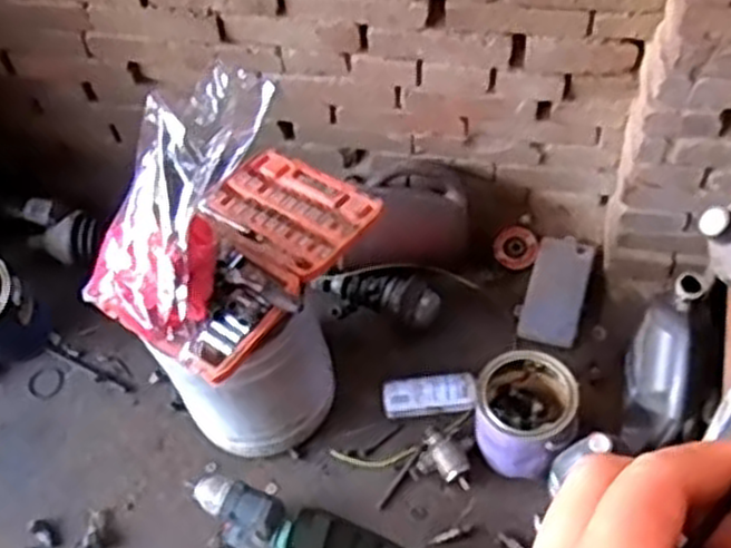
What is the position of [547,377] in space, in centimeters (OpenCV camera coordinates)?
(29.6, 16.8, 140.4)

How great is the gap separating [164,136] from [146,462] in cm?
63.4

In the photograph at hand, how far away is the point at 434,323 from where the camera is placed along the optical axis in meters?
1.48

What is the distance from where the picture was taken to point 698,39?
1.09 metres

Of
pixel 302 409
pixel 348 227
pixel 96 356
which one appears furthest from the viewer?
pixel 96 356

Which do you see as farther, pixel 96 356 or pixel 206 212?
pixel 96 356

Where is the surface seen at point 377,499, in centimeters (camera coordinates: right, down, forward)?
(1.9, 35.8, 137.6)

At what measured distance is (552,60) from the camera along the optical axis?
1.31 m

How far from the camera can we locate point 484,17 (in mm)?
1271

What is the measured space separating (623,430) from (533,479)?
168 mm

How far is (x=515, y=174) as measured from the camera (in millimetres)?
1546

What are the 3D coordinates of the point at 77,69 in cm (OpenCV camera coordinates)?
(-49.7, -35.3, 151.5)

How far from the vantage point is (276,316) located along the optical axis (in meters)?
1.18

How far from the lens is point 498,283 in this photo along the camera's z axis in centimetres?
155.2

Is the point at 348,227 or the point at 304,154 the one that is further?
the point at 304,154

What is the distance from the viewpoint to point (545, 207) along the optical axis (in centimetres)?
159.4

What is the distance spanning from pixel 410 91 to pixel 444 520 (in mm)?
693

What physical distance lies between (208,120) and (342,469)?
59.8cm

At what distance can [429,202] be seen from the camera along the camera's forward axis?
1.52 meters

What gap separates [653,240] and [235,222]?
2.293ft

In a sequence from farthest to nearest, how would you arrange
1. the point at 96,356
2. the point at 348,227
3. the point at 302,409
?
the point at 96,356 → the point at 302,409 → the point at 348,227

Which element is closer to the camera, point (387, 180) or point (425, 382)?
point (425, 382)

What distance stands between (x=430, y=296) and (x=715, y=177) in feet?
1.61
